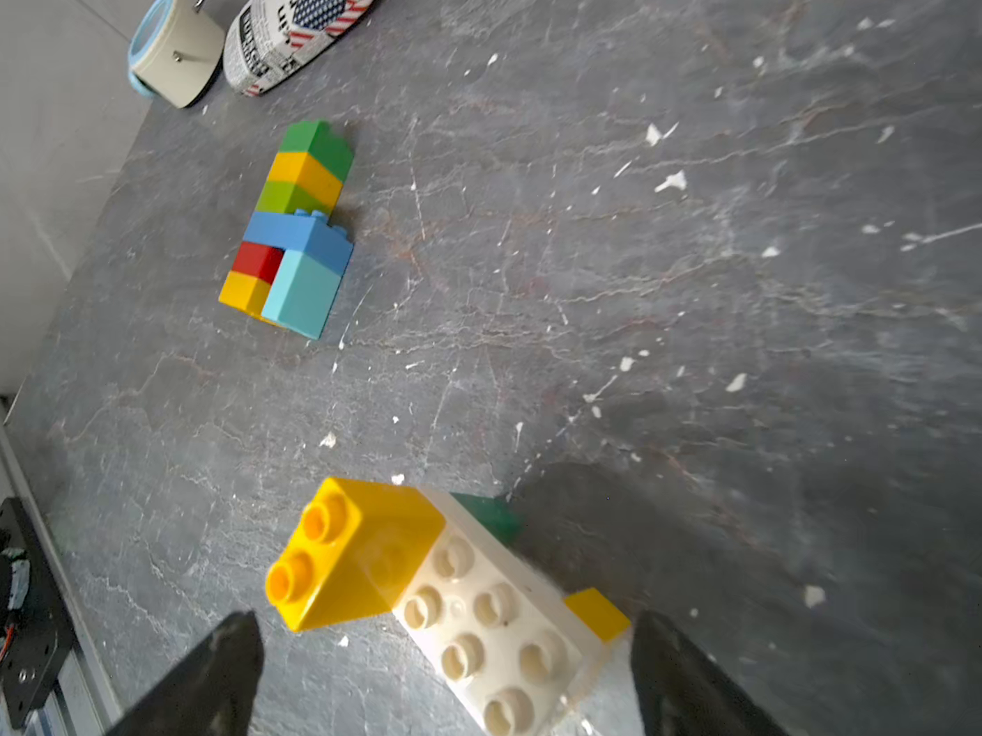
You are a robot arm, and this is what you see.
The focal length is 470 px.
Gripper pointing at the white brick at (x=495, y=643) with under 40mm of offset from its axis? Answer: Yes.
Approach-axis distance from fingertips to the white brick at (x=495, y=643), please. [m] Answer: 0.014m.
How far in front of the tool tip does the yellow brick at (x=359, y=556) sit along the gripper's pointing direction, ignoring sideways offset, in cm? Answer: 1.8cm.
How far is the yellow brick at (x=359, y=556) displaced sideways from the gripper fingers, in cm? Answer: Left 2.3cm.
